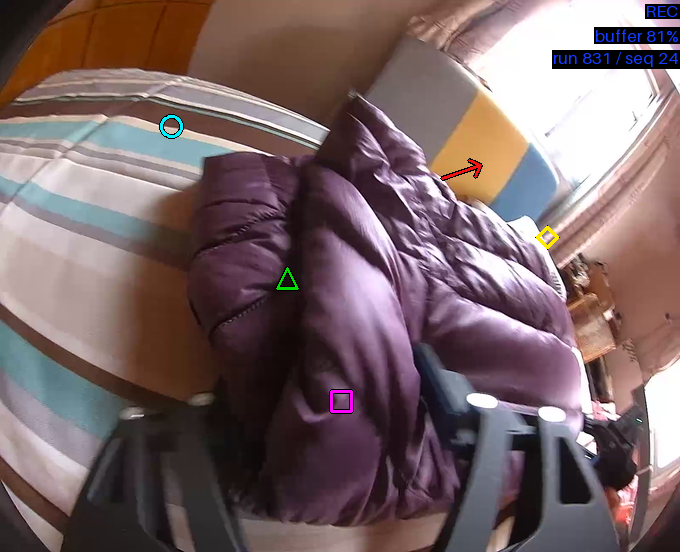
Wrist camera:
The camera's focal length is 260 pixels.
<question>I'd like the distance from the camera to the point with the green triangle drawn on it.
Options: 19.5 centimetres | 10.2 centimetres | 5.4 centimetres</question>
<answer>10.2 centimetres</answer>
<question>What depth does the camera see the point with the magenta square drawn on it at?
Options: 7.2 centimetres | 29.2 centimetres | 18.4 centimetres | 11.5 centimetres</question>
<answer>7.2 centimetres</answer>
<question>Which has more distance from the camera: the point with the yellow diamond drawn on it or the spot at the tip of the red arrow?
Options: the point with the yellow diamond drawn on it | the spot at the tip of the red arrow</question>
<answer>the point with the yellow diamond drawn on it</answer>
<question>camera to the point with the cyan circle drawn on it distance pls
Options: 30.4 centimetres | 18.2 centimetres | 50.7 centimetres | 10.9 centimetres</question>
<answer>18.2 centimetres</answer>
